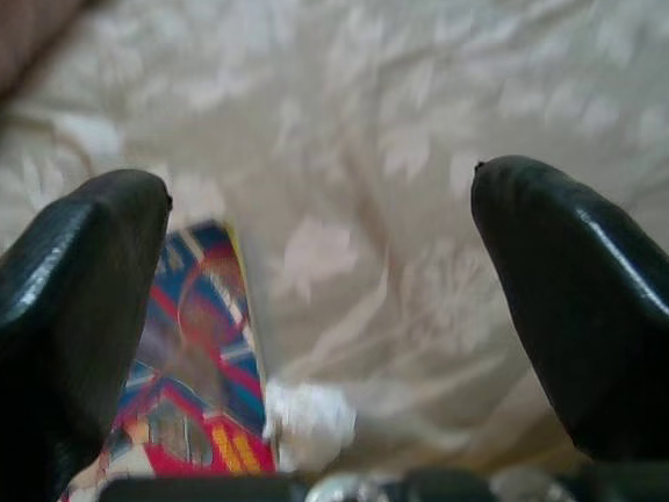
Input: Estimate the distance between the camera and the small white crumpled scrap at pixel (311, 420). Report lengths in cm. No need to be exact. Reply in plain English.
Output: Looks like 22 cm.
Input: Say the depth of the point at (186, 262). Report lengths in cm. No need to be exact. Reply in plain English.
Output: Maybe 25 cm.
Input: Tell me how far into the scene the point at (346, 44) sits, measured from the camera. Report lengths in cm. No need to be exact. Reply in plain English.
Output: Depth: 33 cm.
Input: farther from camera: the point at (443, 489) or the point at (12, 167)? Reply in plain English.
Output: The point at (12, 167) is the more distant one.
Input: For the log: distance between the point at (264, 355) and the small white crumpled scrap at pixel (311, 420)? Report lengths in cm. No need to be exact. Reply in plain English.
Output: They're about 4 cm apart.
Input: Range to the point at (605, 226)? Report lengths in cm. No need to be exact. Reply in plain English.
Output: It's about 7 cm away.
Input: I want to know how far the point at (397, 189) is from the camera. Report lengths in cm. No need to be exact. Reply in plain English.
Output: 28 cm from the camera.
